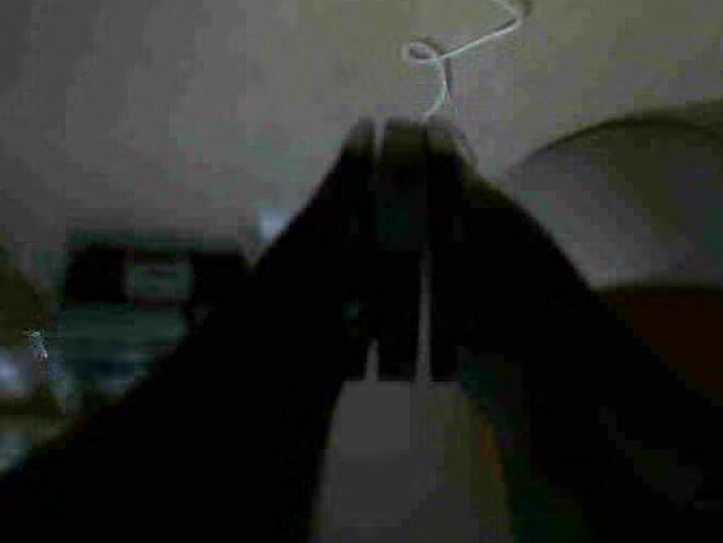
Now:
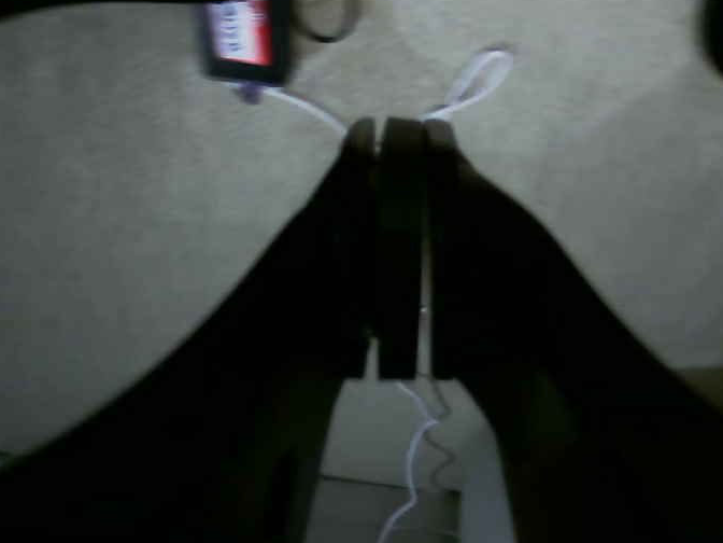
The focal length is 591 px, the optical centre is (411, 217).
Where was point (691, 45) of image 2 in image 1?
out of view
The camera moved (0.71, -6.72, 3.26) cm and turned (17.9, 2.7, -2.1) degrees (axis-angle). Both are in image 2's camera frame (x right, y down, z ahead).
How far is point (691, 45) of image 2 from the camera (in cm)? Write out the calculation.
Match in image 1: out of view, so can't triangulate
Depth ≈ 36.6 cm
